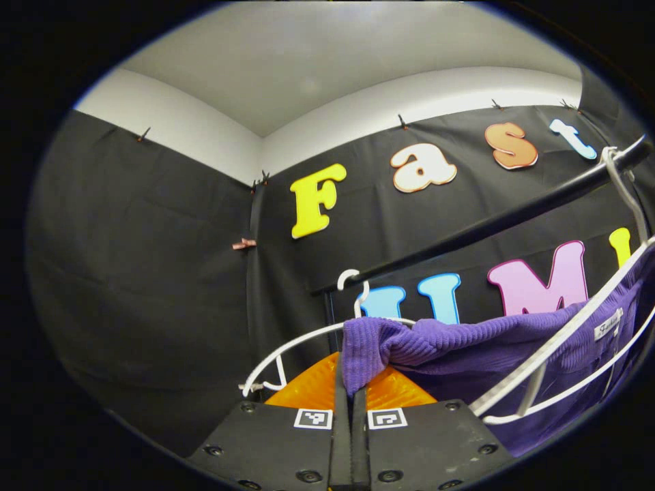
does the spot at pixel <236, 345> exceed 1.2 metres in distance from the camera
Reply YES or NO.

NO

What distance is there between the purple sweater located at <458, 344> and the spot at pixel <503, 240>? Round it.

About 0.58 metres, straight-line.

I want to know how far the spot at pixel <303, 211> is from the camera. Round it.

It's 0.92 metres away.

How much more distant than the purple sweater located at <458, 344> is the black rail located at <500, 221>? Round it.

About 0.04 metres.

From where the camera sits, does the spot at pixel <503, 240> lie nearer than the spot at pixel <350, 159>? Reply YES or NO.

YES

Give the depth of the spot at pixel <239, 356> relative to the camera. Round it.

Roughly 0.76 metres.

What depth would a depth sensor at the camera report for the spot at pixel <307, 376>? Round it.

0.10 metres.

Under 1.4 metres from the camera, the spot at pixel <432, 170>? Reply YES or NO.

YES

